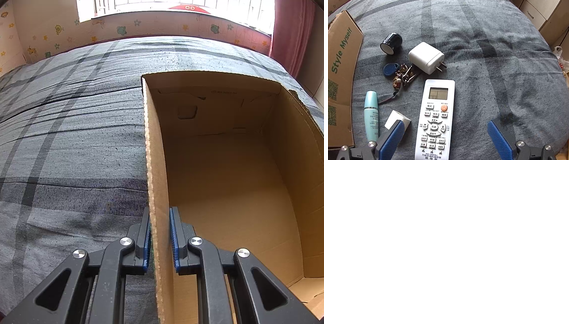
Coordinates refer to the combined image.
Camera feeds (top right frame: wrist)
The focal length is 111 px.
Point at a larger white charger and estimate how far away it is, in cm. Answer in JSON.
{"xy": [426, 57], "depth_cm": 17.0}
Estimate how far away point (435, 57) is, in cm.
17.1
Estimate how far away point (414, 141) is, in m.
0.147
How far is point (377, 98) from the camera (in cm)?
17.0
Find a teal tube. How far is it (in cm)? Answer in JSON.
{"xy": [371, 114], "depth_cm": 14.2}
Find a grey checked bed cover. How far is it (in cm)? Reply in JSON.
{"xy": [484, 46], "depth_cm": 20.1}
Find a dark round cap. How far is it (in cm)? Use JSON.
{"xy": [391, 43], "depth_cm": 17.9}
